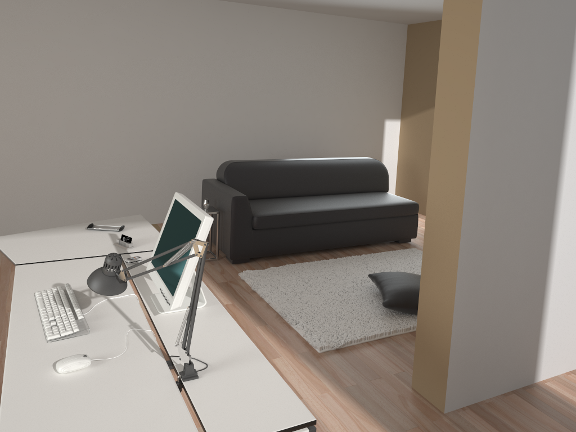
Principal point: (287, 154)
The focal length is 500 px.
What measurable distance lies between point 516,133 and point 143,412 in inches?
82.7

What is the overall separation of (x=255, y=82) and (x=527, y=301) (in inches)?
164

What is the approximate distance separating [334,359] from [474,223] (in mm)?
1247

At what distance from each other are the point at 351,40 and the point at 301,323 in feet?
14.1

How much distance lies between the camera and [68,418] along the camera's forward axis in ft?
4.46

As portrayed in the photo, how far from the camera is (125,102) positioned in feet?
17.9

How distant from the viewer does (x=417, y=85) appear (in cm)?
689

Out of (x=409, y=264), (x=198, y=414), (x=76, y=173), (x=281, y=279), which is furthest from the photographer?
(x=76, y=173)

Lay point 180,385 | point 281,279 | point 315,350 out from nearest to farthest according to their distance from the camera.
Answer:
1. point 180,385
2. point 315,350
3. point 281,279

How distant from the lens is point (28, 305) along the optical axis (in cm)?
203

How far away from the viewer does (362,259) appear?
4795 millimetres

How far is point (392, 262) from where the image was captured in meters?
4.73

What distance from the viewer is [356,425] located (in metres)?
2.43

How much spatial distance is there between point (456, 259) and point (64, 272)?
1.92 m

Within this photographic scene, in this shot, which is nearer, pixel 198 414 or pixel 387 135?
pixel 198 414

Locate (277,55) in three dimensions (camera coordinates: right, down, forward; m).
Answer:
(-0.14, -1.25, 6.21)

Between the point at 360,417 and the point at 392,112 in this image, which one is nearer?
the point at 360,417

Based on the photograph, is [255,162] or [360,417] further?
[255,162]

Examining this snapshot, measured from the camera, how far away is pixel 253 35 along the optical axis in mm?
6037

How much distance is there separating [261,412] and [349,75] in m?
5.68

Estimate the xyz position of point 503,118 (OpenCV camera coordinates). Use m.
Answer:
(1.07, -0.18, 2.46)

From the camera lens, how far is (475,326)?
2573 mm

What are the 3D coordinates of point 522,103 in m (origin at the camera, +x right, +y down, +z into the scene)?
(1.19, -0.26, 2.50)
